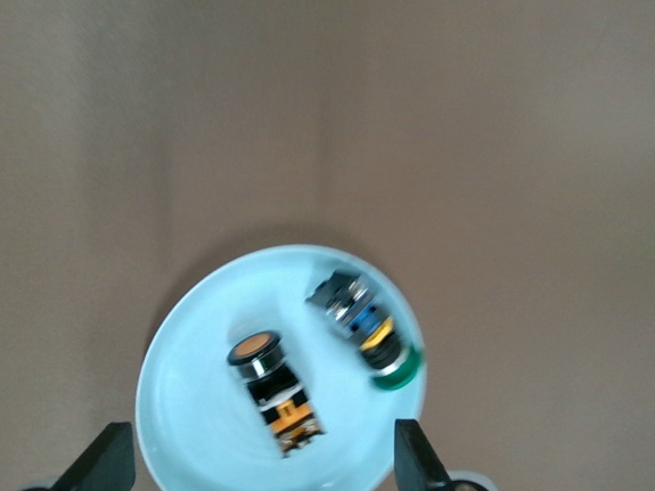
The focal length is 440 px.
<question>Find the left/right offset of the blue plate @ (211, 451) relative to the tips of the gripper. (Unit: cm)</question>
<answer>4.2 left</answer>
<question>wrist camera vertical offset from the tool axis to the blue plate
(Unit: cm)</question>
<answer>6.8 down</answer>
